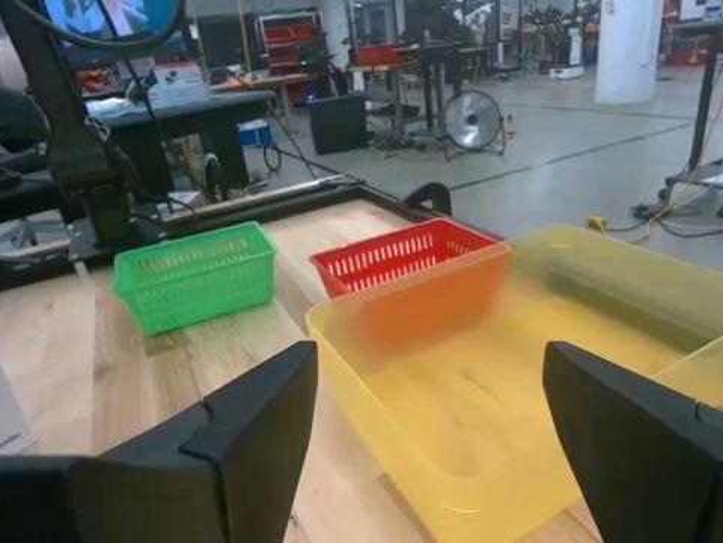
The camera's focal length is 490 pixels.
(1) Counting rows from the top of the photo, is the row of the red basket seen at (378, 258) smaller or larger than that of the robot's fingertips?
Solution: smaller
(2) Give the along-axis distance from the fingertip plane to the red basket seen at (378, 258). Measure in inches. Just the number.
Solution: 14.3
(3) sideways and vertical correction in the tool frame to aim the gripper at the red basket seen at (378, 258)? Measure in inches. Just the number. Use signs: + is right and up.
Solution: [-0.7, -3.9]
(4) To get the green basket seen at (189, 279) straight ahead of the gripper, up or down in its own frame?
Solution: down
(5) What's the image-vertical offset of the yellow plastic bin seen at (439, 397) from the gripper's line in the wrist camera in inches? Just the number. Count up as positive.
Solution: -5.8
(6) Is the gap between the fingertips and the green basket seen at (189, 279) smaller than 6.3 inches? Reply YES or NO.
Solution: NO
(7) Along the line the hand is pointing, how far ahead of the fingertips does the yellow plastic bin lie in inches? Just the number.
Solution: 7.8
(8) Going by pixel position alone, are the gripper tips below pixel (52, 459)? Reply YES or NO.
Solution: NO
